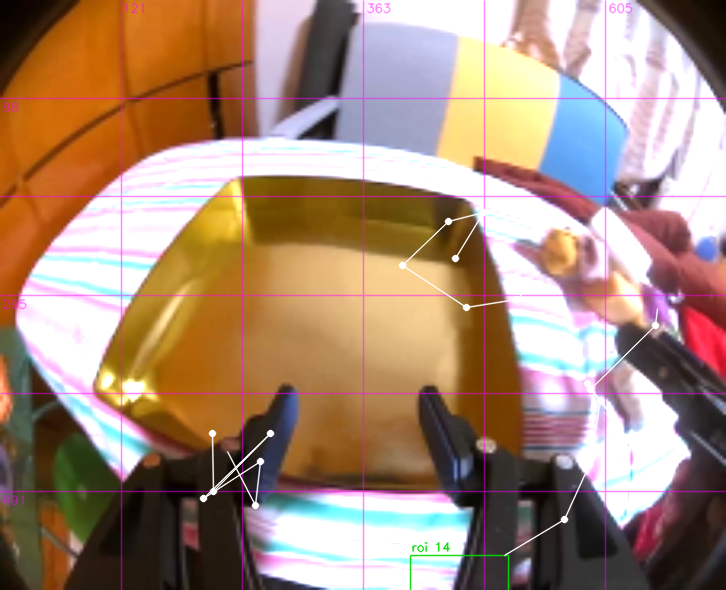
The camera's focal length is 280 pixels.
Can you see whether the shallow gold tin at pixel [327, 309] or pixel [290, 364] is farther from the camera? shallow gold tin at pixel [327, 309]
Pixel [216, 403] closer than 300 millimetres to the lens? Yes
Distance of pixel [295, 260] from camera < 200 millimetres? No
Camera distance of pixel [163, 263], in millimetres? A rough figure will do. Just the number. 191
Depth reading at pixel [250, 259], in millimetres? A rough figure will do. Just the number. 257
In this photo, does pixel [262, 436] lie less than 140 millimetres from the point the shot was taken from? Yes
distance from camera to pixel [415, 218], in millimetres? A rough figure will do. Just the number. 286
